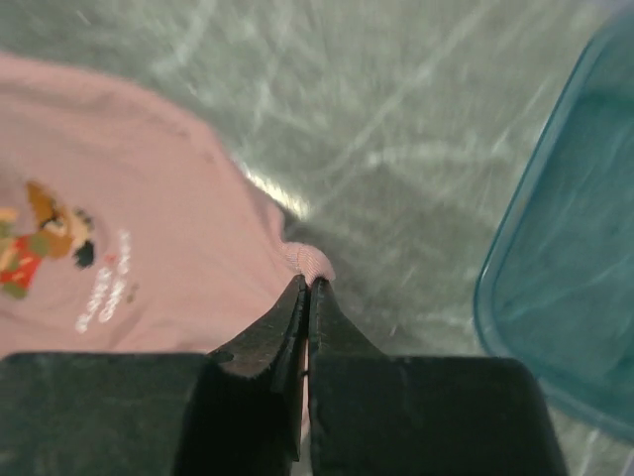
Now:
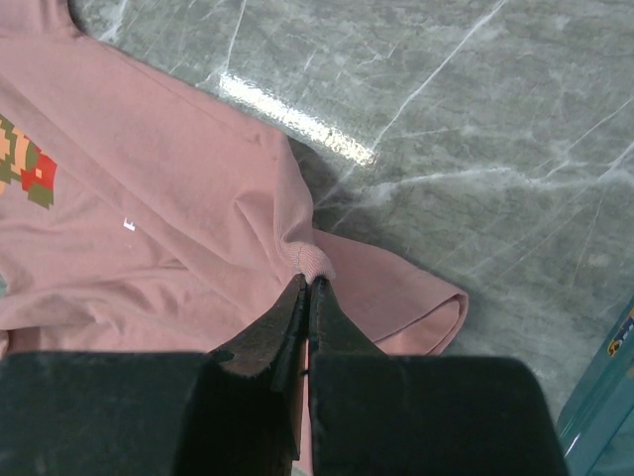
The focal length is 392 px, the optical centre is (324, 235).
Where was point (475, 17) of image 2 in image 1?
[422, 62]
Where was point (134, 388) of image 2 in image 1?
on the gripper
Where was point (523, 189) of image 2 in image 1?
[454, 155]
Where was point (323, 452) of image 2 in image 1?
on the gripper
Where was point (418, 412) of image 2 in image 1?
on the gripper
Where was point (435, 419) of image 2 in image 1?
on the gripper
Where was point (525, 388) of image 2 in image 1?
on the gripper
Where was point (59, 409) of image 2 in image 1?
on the gripper
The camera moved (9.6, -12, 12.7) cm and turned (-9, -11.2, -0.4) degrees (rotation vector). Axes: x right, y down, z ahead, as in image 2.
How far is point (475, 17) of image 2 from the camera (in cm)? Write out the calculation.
In image 1: (422, 62)
Lens distortion: small
Corrected for the turn = (422, 62) rotated by (9, 11.2, 0.4) degrees = (524, -34)
Disparity in y = -34 - 17 = -51 px
Pixels from centre = -34 - 235 = -269 px
Depth = (focal length · move down - pixels from centre · move ahead) / disparity = (392 · (-12) - (-269) · 12.7) / (-51) = (-4704 - (-3416.3)) / (-51) = -1287.7 / (-51) = 25.2 cm
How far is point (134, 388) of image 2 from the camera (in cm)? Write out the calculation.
In image 1: it moves with the camera, so can't triangulate
Depth by eye ≈ 3.2 cm
